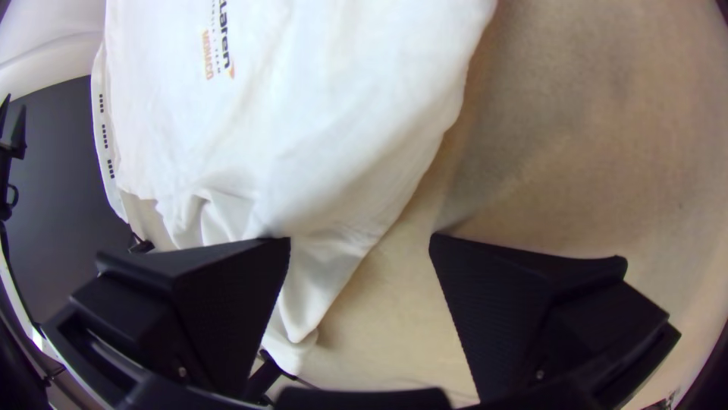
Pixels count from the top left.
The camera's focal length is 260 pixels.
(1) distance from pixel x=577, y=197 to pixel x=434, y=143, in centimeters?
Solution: 6.5 cm
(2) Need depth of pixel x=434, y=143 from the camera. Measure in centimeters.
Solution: 9.5 cm
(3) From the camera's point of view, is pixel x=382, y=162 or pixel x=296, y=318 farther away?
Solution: pixel x=296, y=318
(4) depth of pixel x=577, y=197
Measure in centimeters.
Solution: 7.9 cm
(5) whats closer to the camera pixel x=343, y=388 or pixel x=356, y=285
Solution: pixel x=356, y=285
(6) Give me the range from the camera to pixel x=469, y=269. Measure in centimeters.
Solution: 7.6 cm
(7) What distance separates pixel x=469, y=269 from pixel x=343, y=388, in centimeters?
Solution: 25.7 cm
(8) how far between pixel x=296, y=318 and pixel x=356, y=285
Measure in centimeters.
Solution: 4.2 cm
